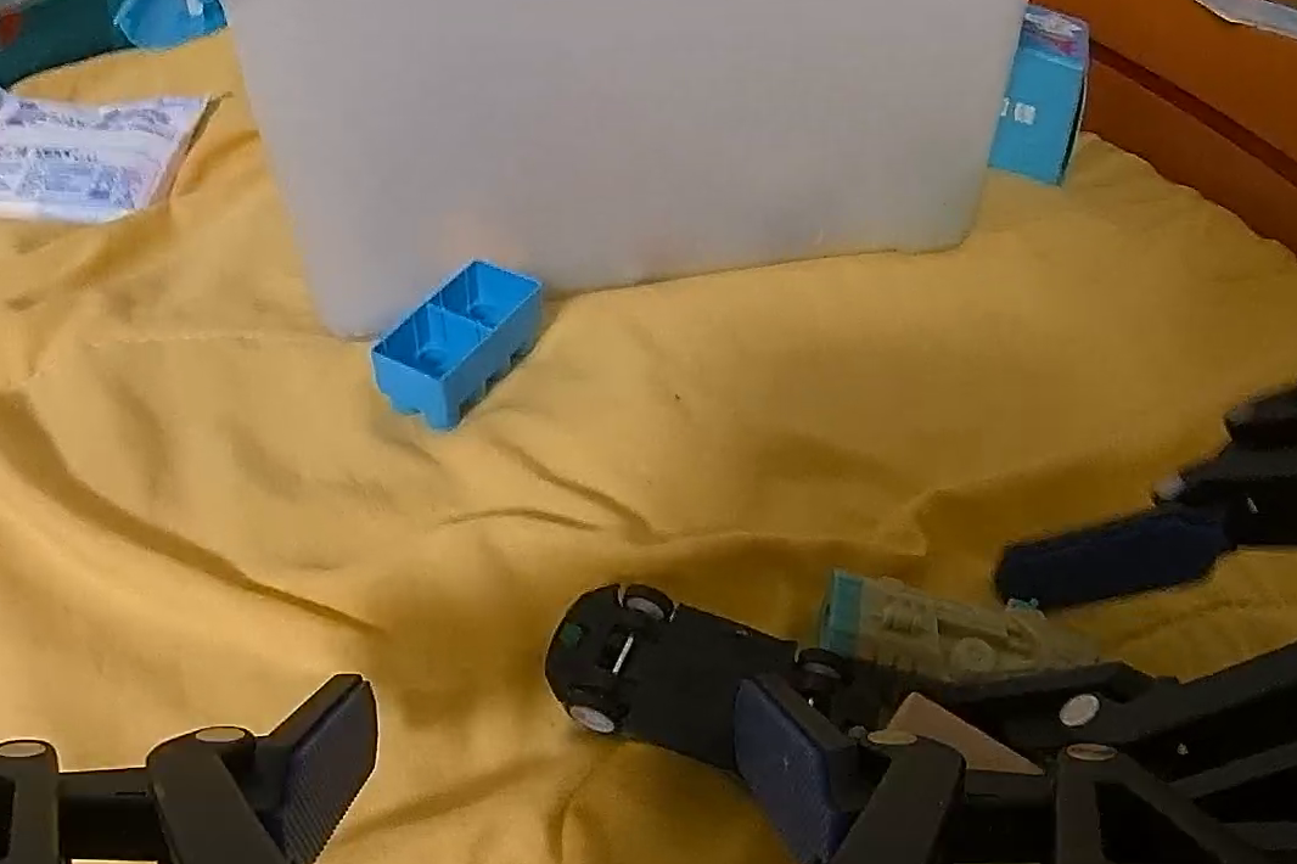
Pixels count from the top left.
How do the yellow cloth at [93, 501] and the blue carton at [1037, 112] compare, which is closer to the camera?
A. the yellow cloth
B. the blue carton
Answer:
A
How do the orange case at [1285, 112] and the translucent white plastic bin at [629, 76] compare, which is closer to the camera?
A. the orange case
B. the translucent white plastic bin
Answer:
B
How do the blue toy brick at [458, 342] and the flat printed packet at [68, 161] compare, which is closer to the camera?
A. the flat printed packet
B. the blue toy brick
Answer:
B
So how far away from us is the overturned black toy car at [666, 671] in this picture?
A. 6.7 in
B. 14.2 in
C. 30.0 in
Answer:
A
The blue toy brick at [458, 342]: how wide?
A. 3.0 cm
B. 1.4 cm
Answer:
A
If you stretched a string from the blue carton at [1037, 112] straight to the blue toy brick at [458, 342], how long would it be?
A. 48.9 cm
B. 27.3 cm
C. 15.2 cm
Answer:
B
